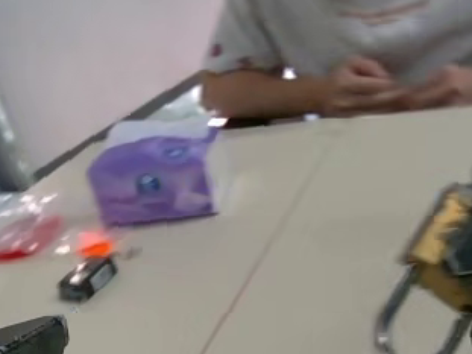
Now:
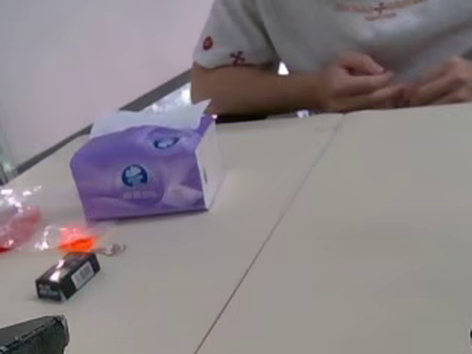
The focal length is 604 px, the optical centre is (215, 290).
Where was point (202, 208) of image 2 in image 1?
[212, 212]
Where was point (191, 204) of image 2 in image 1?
[202, 209]
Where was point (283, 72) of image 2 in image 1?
[289, 76]
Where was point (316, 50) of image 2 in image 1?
[320, 55]
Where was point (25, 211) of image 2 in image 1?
[45, 218]
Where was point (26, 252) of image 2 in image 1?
[48, 257]
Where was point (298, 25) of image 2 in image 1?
[302, 31]
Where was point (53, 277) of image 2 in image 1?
[74, 279]
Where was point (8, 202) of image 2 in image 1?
[29, 209]
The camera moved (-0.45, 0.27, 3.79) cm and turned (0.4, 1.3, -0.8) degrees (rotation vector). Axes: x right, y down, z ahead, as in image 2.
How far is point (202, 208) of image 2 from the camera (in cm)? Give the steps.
In image 1: (212, 212)
Lens distortion: small
Without the rotation = (212, 212) rotated by (-0.4, -1.3, 0.8) degrees = (199, 216)
Parallax in y = 216 − 208 = 8 px, too small to triangulate
Depth by eye ≈ 52.3 cm
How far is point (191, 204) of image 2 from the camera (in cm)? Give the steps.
In image 1: (202, 209)
Lens distortion: small
Without the rotation = (202, 209) rotated by (-0.4, -1.3, 0.8) degrees = (189, 213)
Parallax in y = 213 − 204 = 9 px, too small to triangulate
Depth by eye ≈ 52.1 cm
